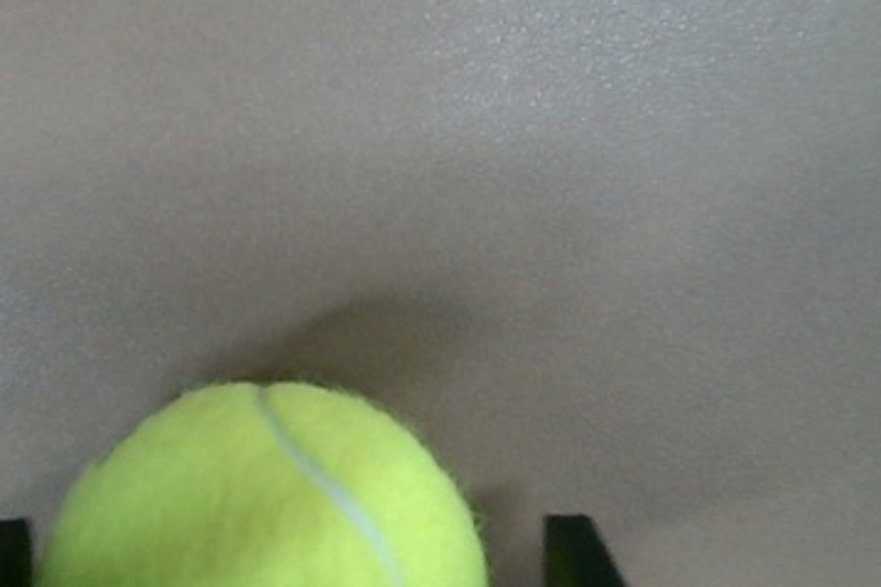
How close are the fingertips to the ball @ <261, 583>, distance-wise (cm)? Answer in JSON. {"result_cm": 4.5}
